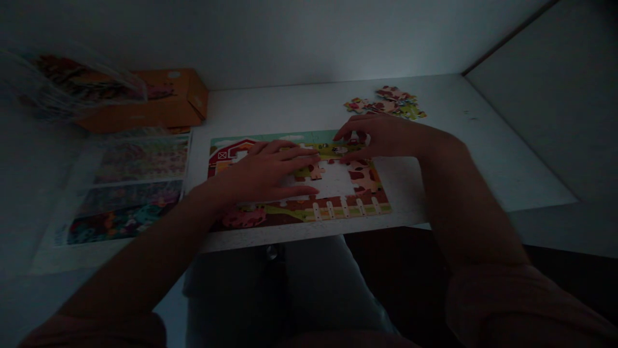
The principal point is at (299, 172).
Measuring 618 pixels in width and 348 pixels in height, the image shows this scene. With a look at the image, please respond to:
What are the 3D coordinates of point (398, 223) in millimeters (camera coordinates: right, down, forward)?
(165, 112, 248)

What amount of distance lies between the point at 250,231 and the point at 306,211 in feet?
0.33

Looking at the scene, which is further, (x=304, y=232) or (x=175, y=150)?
(x=175, y=150)

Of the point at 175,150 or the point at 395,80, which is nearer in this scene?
the point at 175,150

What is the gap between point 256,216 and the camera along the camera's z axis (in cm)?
24.5

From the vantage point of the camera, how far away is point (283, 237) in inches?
9.32

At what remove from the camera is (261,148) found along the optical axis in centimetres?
23.8

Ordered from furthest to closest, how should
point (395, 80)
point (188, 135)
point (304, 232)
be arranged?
point (395, 80) > point (188, 135) > point (304, 232)

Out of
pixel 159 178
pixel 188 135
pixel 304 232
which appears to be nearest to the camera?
pixel 304 232

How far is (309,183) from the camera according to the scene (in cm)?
26.9

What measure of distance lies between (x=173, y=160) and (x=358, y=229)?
36.8 cm

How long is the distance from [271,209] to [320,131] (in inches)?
8.91

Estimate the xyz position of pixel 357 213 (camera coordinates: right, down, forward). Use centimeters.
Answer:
(9.7, 9.1, 25.1)

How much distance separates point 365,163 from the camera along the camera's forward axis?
28.4cm

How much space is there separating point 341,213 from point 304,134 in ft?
0.70

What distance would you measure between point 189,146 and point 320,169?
0.26 meters

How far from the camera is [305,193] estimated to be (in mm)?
232

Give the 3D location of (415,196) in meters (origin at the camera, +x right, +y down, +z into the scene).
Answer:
(0.206, 0.056, 0.263)

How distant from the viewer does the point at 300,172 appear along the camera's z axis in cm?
27.6

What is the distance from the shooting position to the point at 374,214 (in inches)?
9.85

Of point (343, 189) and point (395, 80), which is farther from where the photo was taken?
point (395, 80)

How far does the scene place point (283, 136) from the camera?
0.31 m

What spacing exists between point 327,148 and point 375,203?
15.9 centimetres
